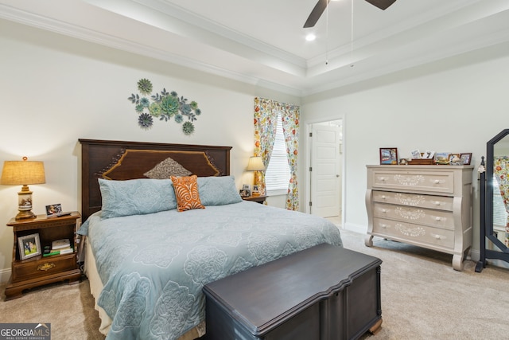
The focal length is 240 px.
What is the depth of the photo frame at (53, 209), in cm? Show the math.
Endpoints: (45, 210), (61, 208)
True span ≈ 16.8 cm
Span in pixels = sqrt((61 - 45)^2 + (210 - 208)^2) = 16 px
Depth = focal length * true span / span in pixels = 240 * 16.8 / 16 = 252.0 cm
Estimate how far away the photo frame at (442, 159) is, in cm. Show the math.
Endpoints: (434, 158), (449, 158)
True span ≈ 19.9 cm
Span in pixels = 449 - 434 = 15 px
Depth = focal length * true span / span in pixels = 240 * 19.9 / 15 = 318.4 cm
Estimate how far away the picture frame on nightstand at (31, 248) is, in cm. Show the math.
Endpoints: (27, 235), (31, 257)
True span ≈ 22.5 cm
Span in pixels = sqrt((31 - 27)^2 + (257 - 235)^2) = 22 px
Depth = focal length * true span / span in pixels = 240 * 22.5 / 22 = 245.5 cm
